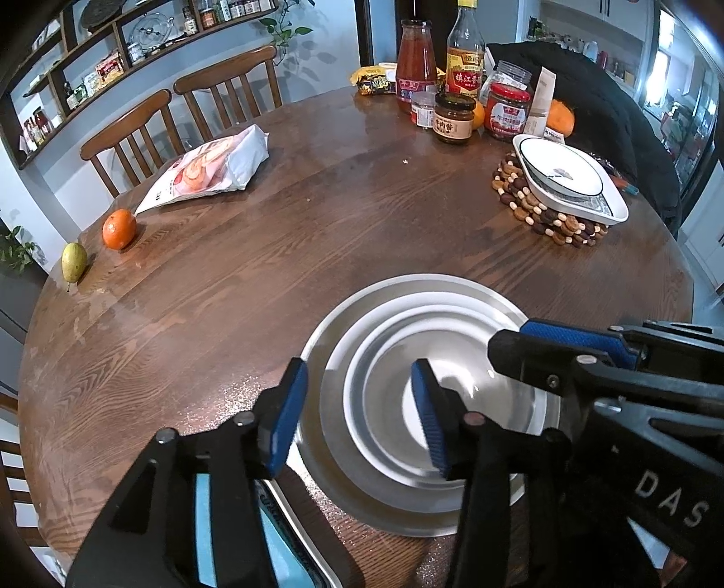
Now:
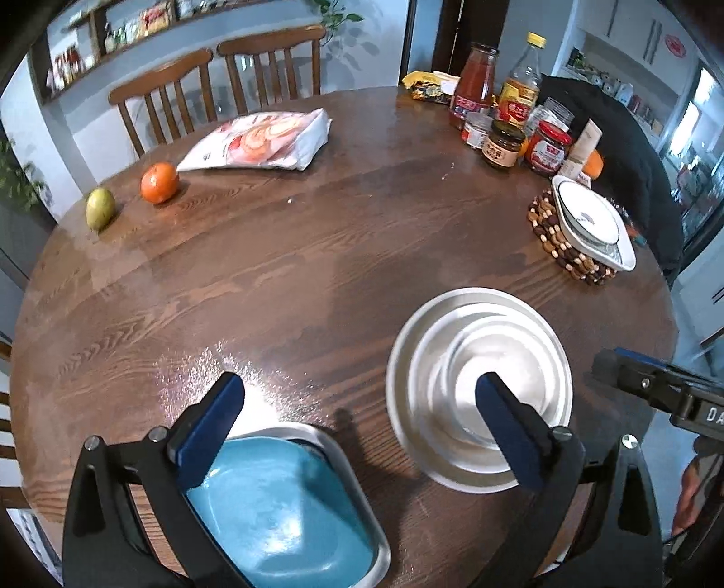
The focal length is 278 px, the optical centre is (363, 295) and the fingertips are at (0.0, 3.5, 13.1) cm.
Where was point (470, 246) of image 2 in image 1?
[425, 230]
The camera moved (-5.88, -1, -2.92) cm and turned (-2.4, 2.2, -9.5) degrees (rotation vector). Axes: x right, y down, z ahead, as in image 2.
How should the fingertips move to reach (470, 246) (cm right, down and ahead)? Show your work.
Match in image 1: (425, 230)
Lens distortion: too large to triangulate
Depth by eye ≈ 28.9 cm
Right of the camera ≈ 11.9 cm
Down from the camera ≈ -5.4 cm
Offset = (right, down, depth) − fingertips = (11.9, -5.4, 28.9) − (0.0, 3.5, 13.1) = (11.9, -8.9, 15.8) cm
Between the fingers? no
